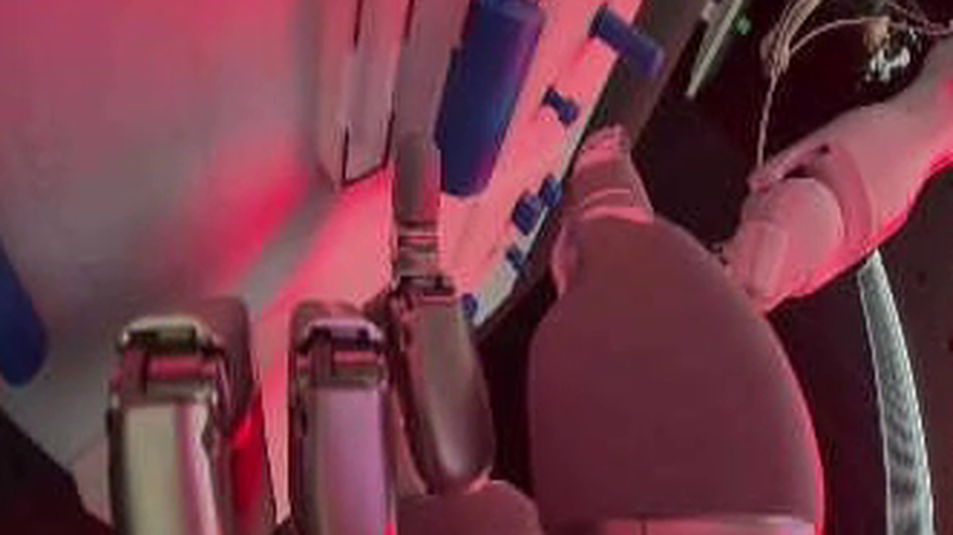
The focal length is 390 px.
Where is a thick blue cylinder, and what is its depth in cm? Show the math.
Position in the image: (485, 79)
Edges: (448, 79), (516, 102)
Apparent size = sqrt((516 - 448)**2 + (102 - 79)**2) = 72 px
Real size ~ 2.3 cm
Distance = focal length * real size / apparent size = 390 * 2.3 / 72 = 12.5 cm
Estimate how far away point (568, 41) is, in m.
0.203
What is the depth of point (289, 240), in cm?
12.2
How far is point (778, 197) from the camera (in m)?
0.297
